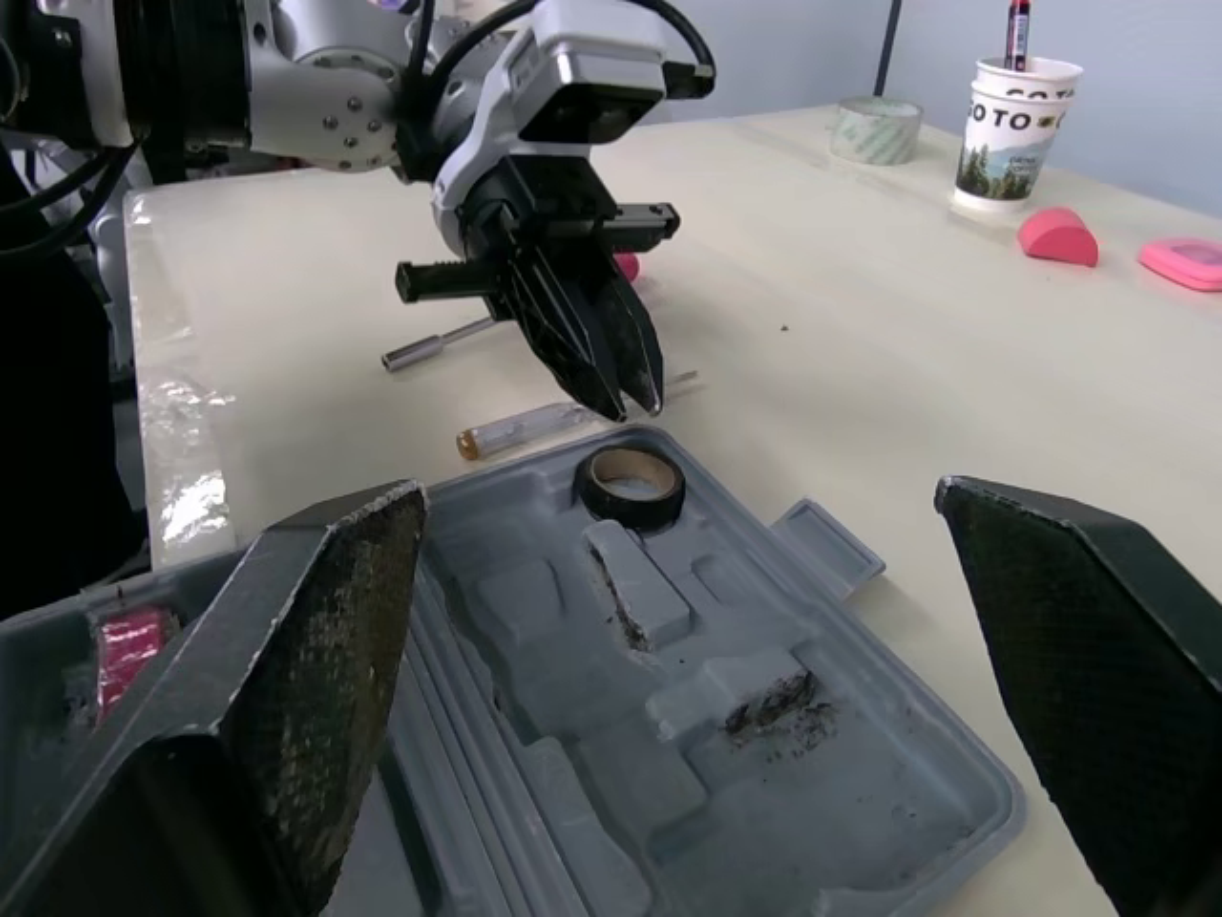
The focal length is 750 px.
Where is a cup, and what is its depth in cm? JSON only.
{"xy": [1012, 132], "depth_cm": 52.8}
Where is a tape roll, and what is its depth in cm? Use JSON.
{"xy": [613, 472], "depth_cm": 29.0}
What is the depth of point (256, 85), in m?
0.27
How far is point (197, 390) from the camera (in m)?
0.38
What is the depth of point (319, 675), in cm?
6.7
